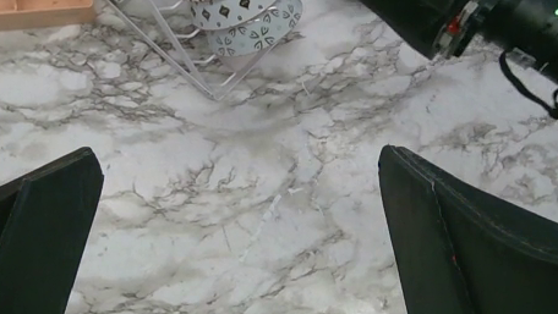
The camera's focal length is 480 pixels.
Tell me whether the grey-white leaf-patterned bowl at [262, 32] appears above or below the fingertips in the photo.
above

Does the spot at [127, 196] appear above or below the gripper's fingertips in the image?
below

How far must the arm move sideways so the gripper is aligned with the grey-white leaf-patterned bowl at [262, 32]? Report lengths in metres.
right by 0.010

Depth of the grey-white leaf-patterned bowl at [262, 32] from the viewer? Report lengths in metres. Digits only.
0.500

